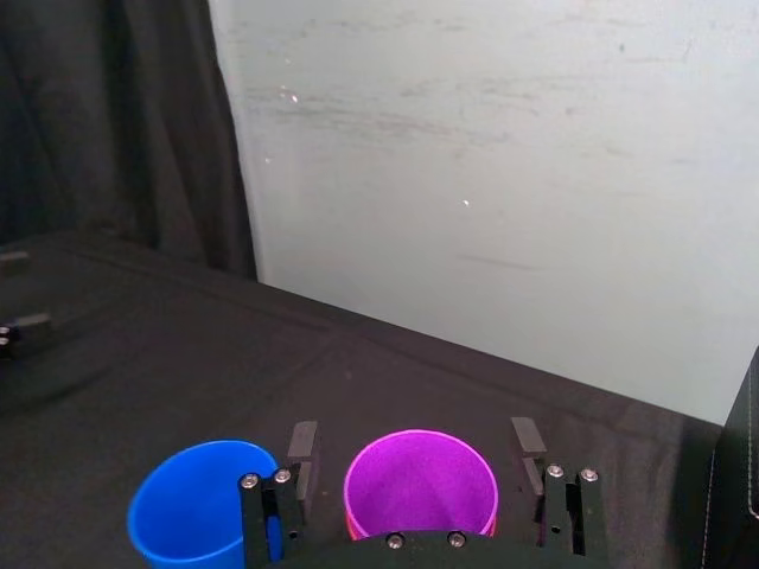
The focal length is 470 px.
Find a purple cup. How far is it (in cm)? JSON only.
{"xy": [412, 480], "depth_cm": 23.8}
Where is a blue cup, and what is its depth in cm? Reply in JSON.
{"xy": [185, 515], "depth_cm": 23.2}
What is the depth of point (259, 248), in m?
0.99
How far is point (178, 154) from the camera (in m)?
0.83
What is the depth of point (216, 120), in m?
0.83
